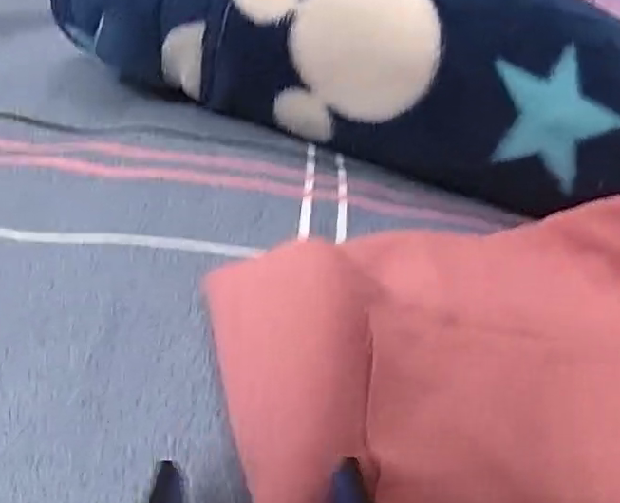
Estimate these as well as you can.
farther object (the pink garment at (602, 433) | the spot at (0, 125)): The spot at (0, 125).
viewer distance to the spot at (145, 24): 24.1 centimetres.
